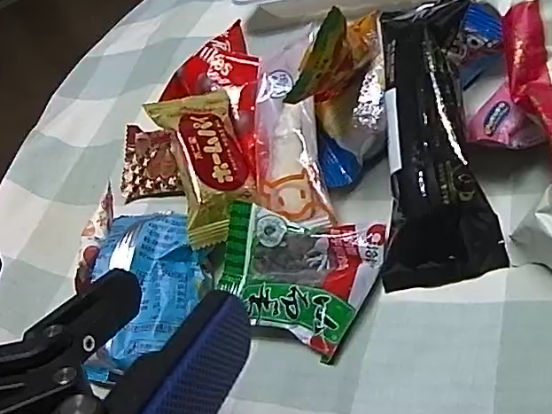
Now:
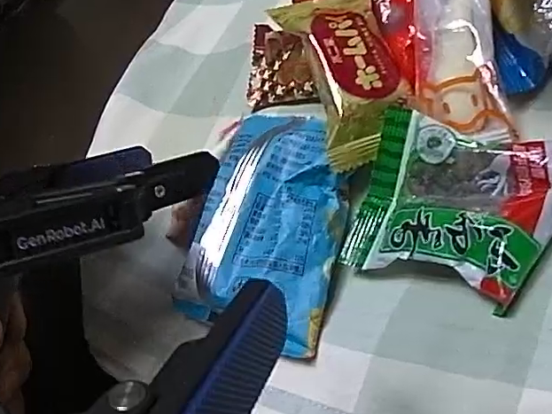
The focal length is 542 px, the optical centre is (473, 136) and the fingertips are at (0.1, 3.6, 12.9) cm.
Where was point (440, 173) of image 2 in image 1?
[277, 254]
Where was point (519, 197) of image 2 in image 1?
[338, 271]
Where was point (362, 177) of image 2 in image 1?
[219, 254]
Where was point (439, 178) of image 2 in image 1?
[277, 258]
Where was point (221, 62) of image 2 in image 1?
[97, 155]
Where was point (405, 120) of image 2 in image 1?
[246, 212]
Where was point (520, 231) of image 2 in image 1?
[337, 299]
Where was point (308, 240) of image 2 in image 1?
[185, 305]
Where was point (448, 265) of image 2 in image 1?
[285, 328]
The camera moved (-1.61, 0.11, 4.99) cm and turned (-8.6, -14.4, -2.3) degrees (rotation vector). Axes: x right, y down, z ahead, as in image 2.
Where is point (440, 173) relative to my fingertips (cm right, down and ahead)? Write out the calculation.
Same point in image 1: (277, 254)
Lens distortion: too large to triangulate
Estimated depth ≈ 18.2 cm
Right of the camera = (x - centre x) · depth / focal length = (440 - 473) · 18.2 / 542 = -1.1 cm
Down from the camera = (y - centre y) · depth / focal length = (173 - 136) · 18.2 / 542 = 1.2 cm
Offset = (right, down, depth) - fingertips = (-1.1, 1.2, 18.2) - (0.1, 3.6, 12.9) = (-1.2, -2.4, 5.3) cm
Would closing now pinch that exact spot? no
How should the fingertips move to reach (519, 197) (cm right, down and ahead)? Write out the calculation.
Same point in image 1: (338, 271)
Lens distortion: too large to triangulate
Estimated depth ≈ 17.4 cm
Right of the camera = (x - centre x) · depth / focal length = (519 - 473) · 17.4 / 542 = 1.5 cm
Down from the camera = (y - centre y) · depth / focal length = (197 - 136) · 17.4 / 542 = 2.0 cm
Offset = (right, down, depth) - fingertips = (1.5, 2.0, 17.4) - (0.1, 3.6, 12.9) = (1.4, -1.6, 4.5) cm
Would closing now pinch that exact spot? no
